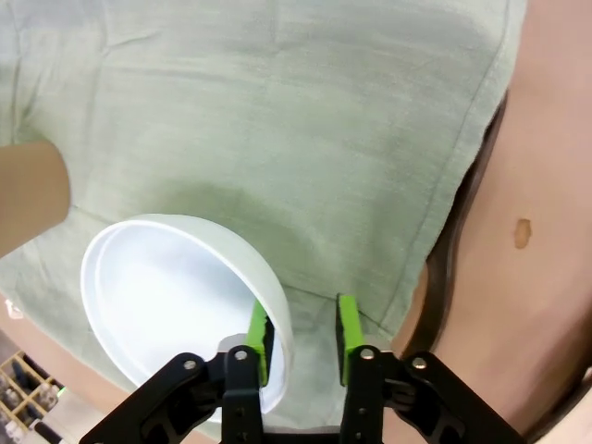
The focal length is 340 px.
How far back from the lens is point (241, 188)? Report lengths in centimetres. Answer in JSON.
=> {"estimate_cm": 16.5}
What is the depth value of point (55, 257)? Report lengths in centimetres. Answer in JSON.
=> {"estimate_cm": 23.3}
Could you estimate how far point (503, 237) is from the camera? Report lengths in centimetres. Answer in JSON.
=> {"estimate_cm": 14.5}
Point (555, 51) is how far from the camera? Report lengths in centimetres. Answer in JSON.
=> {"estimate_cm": 10.8}
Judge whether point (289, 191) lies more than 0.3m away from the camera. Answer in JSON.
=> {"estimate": false}
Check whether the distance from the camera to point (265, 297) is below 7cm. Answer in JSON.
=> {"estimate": false}
